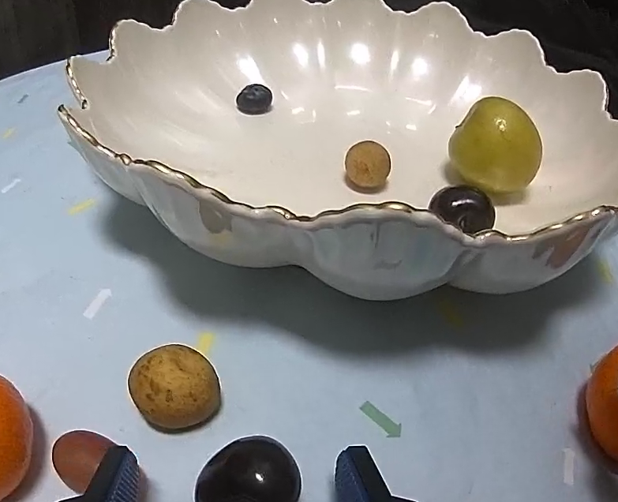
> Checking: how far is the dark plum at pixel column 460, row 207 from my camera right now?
About 19.4 cm
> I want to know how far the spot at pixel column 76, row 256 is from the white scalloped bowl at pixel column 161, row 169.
About 9.7 cm
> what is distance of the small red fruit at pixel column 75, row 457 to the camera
About 11.3 cm
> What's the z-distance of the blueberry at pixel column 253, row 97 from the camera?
About 28.2 cm
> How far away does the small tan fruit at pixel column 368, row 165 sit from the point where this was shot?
About 22.1 cm
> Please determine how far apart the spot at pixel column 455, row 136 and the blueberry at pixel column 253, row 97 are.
About 12.2 cm
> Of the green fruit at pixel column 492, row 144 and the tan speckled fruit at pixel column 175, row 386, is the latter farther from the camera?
Nope
